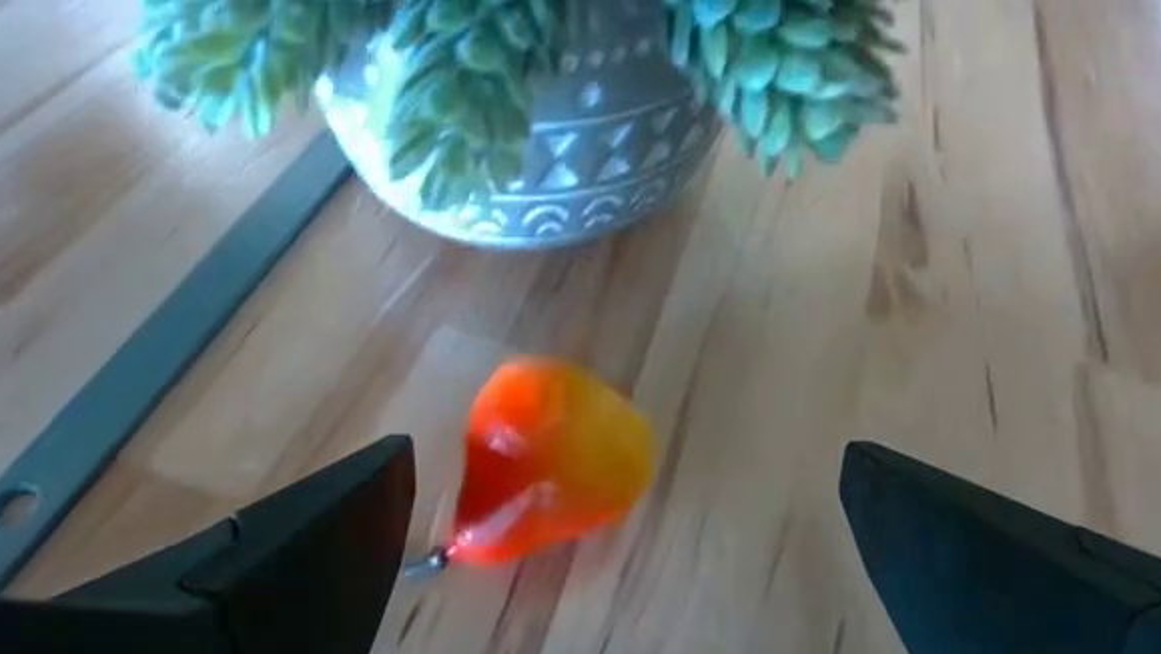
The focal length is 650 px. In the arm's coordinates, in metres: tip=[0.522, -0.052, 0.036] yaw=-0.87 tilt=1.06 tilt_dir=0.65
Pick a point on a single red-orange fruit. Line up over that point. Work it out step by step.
Single red-orange fruit: pixel (550, 484)
Spot straight below the gripper: (629, 479)
Offset right in the image ~ -0.014 m
Offset up in the image ~ -0.009 m
Image right, in the arm's axes = (cos(yaw), sin(yaw)) = (cos(-0.87), sin(-0.87)) = (0.645, -0.764)
Image up, in the arm's axes = (-sin(yaw), cos(yaw)) = (0.764, 0.645)
Move = offset right * image right + offset up * image up = -0.014 * (0.645, -0.764) + (-0.009) * (0.764, 0.645) = (-0.016, 0.005) m
New position = tip + move = (0.522, -0.052) + (-0.016, 0.005) = (0.506, -0.047) m
Length of the move = sqrt((-0.016)**2 + 0.005**2) = 0.017 m
Lined up already (within 0.02 m)? 0.017 < 0.02, so yes
